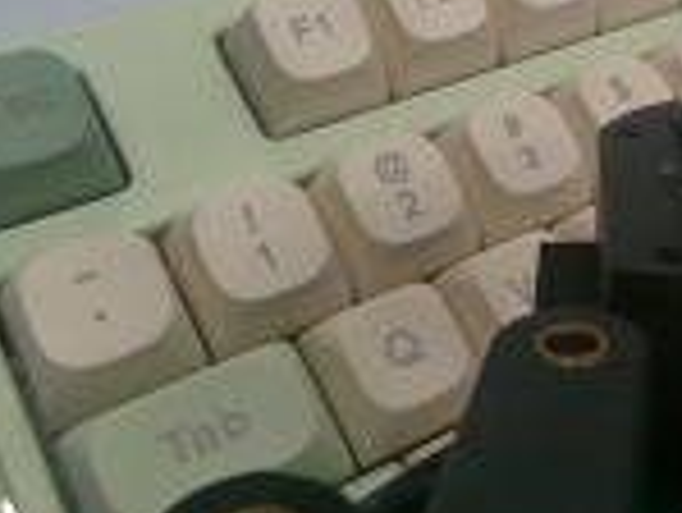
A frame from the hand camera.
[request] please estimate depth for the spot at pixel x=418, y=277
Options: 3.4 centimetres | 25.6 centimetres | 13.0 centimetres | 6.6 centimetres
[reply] 13.0 centimetres
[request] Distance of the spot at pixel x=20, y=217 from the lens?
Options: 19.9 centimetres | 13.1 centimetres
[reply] 13.1 centimetres
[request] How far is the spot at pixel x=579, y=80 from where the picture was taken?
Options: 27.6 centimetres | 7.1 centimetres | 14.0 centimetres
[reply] 14.0 centimetres
